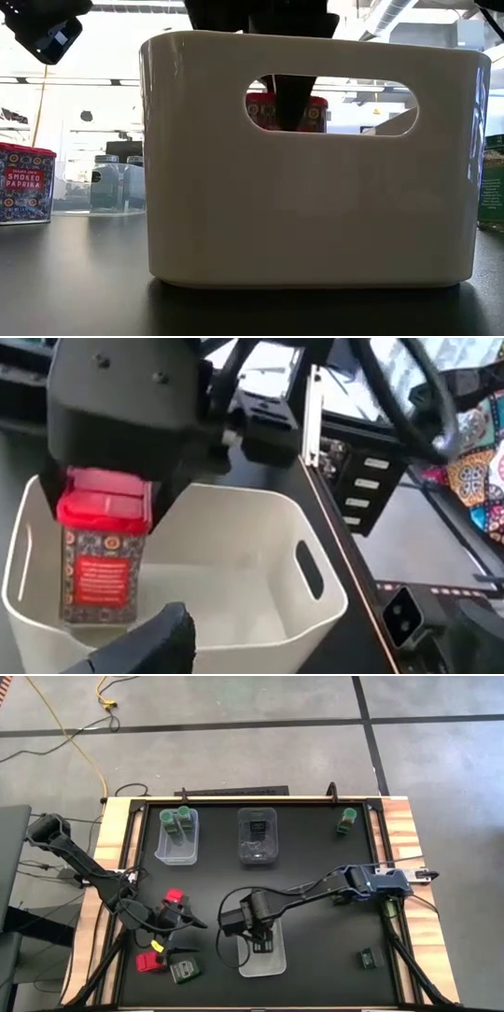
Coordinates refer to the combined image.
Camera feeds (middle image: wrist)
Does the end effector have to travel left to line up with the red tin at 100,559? Yes
